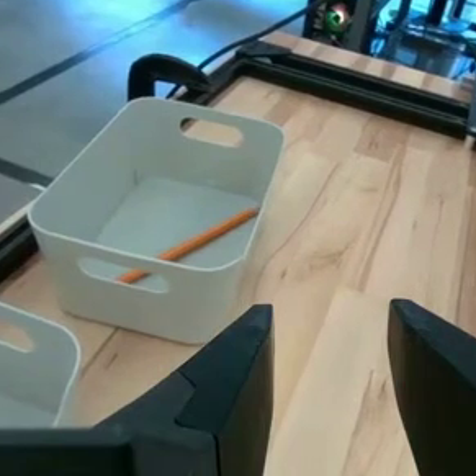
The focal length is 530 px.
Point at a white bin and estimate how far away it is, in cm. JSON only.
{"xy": [152, 185], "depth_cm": 49.6}
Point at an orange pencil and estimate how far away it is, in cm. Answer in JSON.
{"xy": [200, 241], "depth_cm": 44.1}
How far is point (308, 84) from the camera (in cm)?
69.7
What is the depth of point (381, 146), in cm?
62.3
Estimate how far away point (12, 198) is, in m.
1.705
